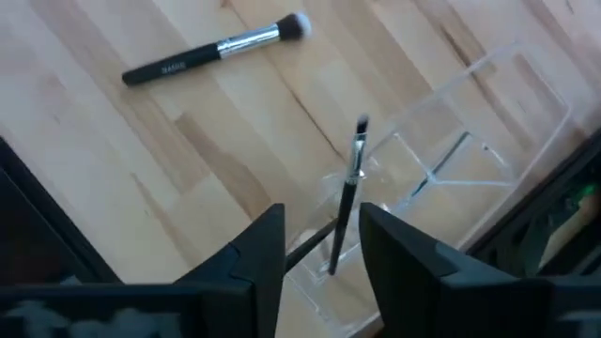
Distance of the brush at (x=291, y=28) from the gripper fingertips? [cm] A rough figure will do.
17
